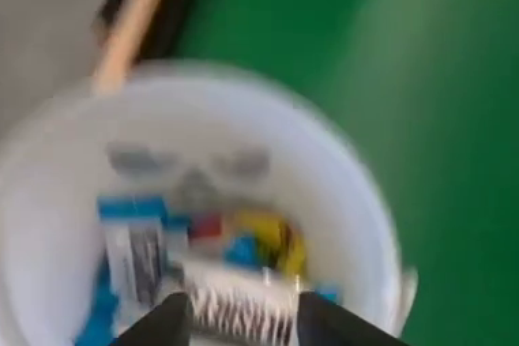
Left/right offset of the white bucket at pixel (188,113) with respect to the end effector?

Left: 0.7 inches.

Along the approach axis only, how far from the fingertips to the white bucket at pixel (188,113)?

3.4 inches.

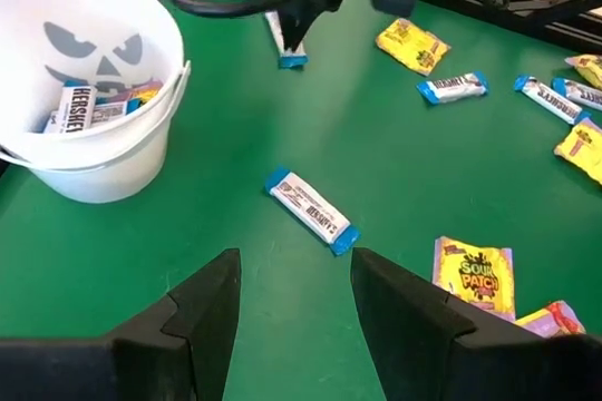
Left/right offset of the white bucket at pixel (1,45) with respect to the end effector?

Left: 7.9 inches.

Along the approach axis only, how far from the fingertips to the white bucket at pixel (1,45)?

7.1 inches.

